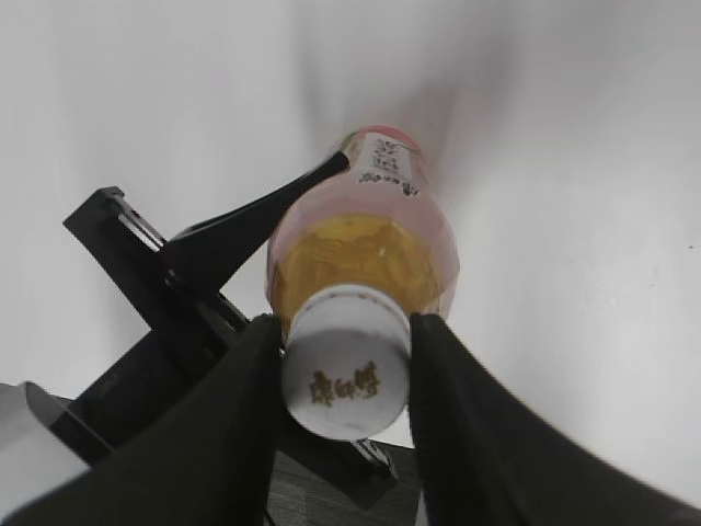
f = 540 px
nearest to cam (pixel [368, 350]|the bottle at [362, 242]):
pixel [368, 350]
pixel [300, 81] distance from lens:
34.0 cm
more remote of pixel [245, 276] and pixel [104, 328]:
pixel [104, 328]
pixel [79, 237] z distance from camera:
19.5 cm
3D dist the bottle at [362, 242] to pixel [245, 276]:
27.9 cm
far object pixel [92, 343] vs pixel [242, 30]:
pixel [92, 343]
